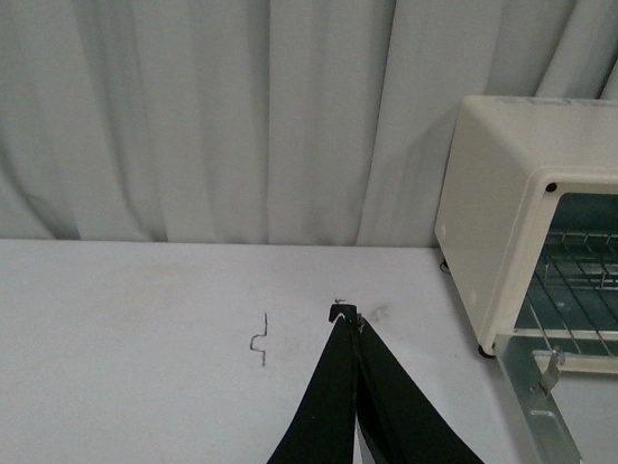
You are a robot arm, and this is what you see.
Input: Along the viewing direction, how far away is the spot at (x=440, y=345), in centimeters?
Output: Roughly 44.6 centimeters from the viewpoint.
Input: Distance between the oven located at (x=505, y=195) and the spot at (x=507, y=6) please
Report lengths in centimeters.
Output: Best guess: 20.7 centimeters.
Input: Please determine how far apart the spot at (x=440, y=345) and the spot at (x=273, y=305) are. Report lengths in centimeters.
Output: My estimate is 17.9 centimeters.
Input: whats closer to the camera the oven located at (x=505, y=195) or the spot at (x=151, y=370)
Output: The oven located at (x=505, y=195) is closest.
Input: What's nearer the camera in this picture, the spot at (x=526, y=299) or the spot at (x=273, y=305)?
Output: Closer: the spot at (x=526, y=299)
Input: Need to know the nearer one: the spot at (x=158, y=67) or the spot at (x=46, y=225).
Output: It looks like the spot at (x=158, y=67) is nearer.
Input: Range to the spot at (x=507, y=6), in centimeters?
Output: Roughly 43.1 centimeters from the viewpoint.
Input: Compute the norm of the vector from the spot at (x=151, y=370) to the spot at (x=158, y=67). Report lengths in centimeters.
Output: Roughly 29.8 centimeters in a straight line.
